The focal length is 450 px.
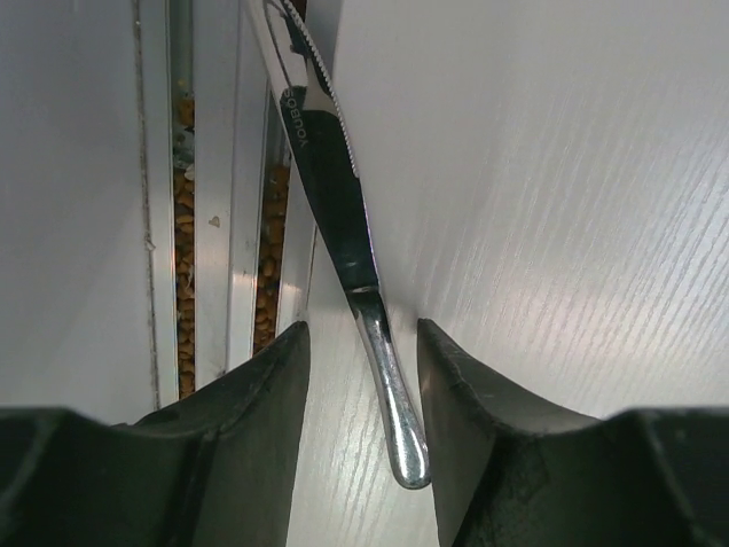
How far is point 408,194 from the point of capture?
0.13 metres

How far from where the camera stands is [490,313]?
0.497 ft

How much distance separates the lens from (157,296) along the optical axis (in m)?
0.20

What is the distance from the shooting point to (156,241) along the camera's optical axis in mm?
187

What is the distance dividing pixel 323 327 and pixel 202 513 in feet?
0.30

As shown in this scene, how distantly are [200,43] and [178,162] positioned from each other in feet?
0.15

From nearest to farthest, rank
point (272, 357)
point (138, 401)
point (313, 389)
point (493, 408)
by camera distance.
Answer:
1. point (493, 408)
2. point (272, 357)
3. point (313, 389)
4. point (138, 401)

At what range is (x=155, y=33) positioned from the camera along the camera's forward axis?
0.15 metres

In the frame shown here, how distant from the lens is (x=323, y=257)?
140 millimetres

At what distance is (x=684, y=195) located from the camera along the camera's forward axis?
13.5cm

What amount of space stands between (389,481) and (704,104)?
17.2cm

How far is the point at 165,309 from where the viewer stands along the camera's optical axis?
20.1cm

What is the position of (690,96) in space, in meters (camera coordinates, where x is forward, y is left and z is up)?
(0.122, -0.091, 0.049)

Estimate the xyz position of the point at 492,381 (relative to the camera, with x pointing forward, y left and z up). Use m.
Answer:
(0.093, -0.027, -0.022)

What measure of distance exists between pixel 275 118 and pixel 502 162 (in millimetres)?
70

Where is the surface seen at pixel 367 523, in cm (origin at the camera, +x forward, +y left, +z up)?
(20.0, -0.1, -11.3)

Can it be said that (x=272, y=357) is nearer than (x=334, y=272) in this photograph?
Yes

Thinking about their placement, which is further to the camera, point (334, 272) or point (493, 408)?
point (334, 272)

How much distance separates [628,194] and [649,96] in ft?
0.09

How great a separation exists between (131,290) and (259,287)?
67 millimetres

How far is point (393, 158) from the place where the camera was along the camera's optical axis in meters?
0.13

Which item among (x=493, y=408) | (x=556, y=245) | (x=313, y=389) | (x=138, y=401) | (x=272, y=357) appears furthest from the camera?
(x=138, y=401)

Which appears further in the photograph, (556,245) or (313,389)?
(313,389)
